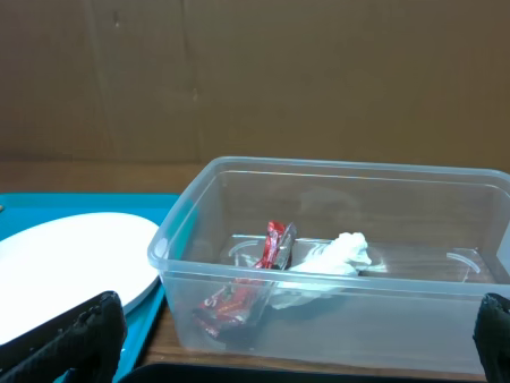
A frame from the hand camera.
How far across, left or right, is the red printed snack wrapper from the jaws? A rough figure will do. left: 2 inches
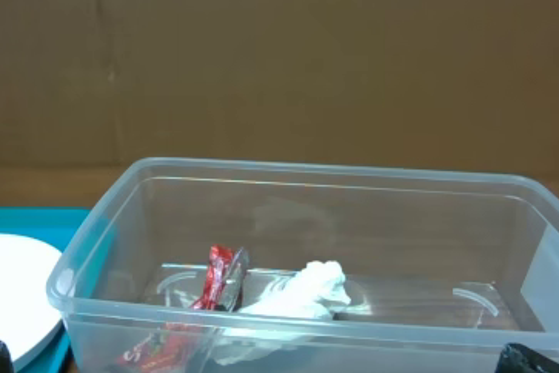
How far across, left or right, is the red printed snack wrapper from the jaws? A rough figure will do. left: 2 inches
